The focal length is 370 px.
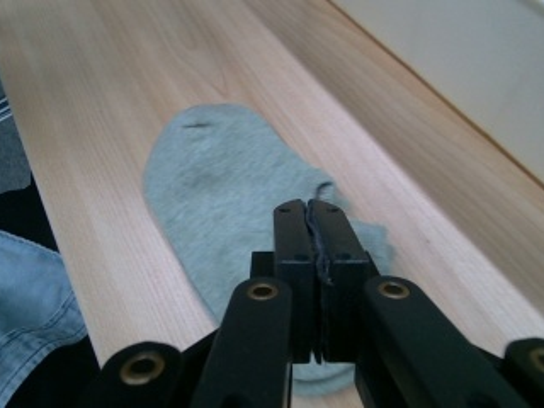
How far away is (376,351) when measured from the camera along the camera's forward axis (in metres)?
0.060

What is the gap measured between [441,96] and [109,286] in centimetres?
20.0

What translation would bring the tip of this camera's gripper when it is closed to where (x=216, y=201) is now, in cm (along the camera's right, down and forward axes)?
(-3.7, -0.8, 7.6)

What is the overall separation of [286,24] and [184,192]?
0.132 meters

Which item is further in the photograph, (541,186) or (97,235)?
(97,235)

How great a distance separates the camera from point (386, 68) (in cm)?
21.1

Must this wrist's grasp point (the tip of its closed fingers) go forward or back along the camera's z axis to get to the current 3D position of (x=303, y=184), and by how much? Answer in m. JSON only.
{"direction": "forward", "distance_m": 0.071}

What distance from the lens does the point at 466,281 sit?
160 mm

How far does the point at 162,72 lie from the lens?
240 millimetres

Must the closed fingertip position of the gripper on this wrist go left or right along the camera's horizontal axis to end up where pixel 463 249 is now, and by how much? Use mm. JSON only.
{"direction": "right", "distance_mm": 77}

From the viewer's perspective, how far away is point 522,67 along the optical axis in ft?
0.452

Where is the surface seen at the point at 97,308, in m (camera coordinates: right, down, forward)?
(-0.087, 0.052, 0.185)

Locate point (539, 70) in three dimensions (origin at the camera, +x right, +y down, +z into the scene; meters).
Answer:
(0.097, -0.048, 0.132)

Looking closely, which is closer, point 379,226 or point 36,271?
point 379,226

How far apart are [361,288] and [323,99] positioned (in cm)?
16.7

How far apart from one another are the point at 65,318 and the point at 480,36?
1.044ft

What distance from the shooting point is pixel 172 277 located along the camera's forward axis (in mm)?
184

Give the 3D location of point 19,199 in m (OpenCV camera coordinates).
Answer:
(-0.227, -0.004, 0.331)

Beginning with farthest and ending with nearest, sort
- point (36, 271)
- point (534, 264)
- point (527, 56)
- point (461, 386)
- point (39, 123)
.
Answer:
point (36, 271) → point (39, 123) → point (534, 264) → point (527, 56) → point (461, 386)

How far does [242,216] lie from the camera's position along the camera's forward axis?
18.2 centimetres

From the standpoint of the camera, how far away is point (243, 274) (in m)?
0.171

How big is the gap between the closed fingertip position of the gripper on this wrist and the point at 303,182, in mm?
74

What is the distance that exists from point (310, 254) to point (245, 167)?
0.129 metres

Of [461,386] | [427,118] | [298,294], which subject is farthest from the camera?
[427,118]

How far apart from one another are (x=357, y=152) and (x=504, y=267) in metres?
0.086

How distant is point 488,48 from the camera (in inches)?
5.77
